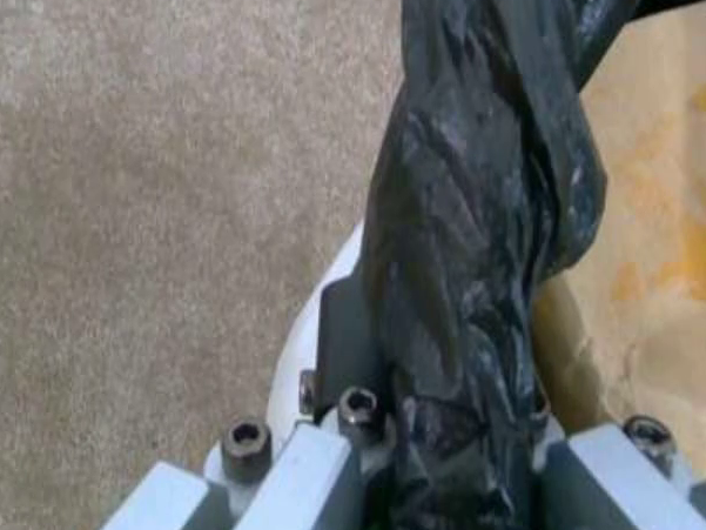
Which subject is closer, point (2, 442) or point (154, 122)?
point (2, 442)

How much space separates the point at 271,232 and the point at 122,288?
4.69 inches

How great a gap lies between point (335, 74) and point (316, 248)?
0.419 ft

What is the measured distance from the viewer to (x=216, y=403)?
0.405 metres

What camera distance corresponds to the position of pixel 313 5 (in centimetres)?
51.9

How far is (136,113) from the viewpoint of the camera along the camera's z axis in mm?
411

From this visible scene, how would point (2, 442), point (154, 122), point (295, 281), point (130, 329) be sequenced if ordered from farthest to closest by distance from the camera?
point (295, 281) → point (154, 122) → point (130, 329) → point (2, 442)

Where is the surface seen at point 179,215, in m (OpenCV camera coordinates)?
(-0.126, -0.027, 0.415)

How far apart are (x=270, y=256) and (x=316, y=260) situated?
0.041m

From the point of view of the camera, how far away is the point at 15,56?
37.3 cm

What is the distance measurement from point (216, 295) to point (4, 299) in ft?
0.441

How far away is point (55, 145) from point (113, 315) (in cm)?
9.2

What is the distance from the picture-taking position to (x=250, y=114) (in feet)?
1.520

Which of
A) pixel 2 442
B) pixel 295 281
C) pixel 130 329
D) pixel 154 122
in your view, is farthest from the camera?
pixel 295 281

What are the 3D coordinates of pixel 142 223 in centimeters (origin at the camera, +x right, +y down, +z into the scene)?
(-14.7, -2.2, 39.9)

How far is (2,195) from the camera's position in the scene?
35.4cm

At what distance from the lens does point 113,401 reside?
36.8 cm

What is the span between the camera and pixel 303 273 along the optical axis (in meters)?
0.465

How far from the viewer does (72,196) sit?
37.6cm

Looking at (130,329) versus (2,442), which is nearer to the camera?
(2,442)

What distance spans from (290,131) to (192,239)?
116mm

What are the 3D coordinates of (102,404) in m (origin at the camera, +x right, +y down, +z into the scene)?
(-0.160, 0.067, 0.364)
